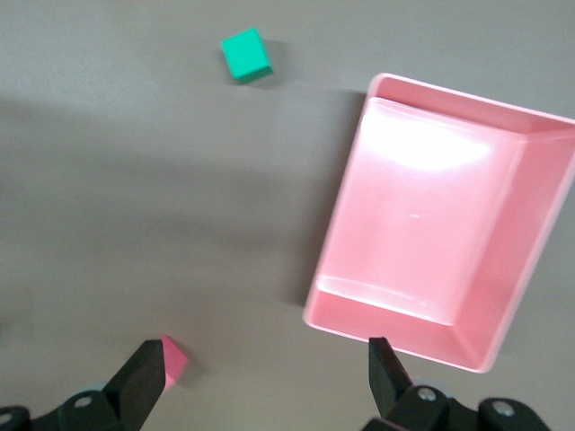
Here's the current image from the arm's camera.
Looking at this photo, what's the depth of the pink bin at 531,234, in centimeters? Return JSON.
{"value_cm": 42.0}

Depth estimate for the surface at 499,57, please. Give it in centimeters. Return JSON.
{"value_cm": 45.4}

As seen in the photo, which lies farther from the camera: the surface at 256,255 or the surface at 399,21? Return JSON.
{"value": "surface at 256,255"}

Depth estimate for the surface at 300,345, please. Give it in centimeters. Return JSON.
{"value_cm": 57.2}

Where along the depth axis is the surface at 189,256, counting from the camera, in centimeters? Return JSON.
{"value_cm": 55.8}

